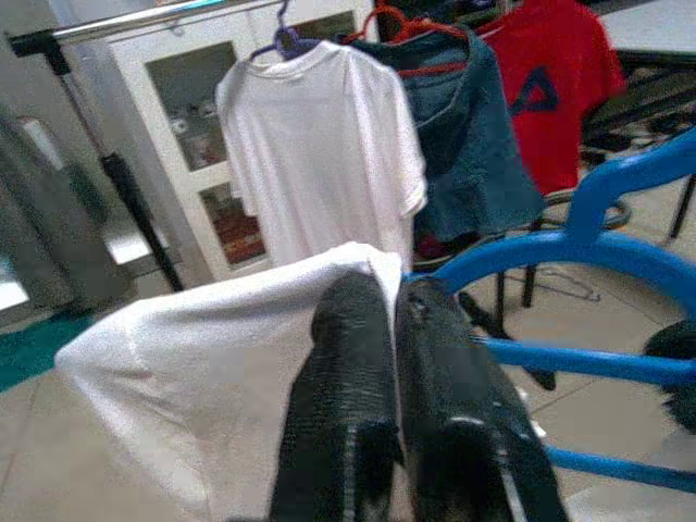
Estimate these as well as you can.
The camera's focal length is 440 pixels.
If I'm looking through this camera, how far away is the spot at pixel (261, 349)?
approximately 4.5in
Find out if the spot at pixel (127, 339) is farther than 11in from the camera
no
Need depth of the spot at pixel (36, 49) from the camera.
approximately 21.9in
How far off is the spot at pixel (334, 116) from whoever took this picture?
approximately 27.2in
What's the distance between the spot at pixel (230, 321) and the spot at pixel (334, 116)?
approximately 24.6in
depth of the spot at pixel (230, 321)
approximately 4.5in
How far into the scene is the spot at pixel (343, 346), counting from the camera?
approximately 2.8in
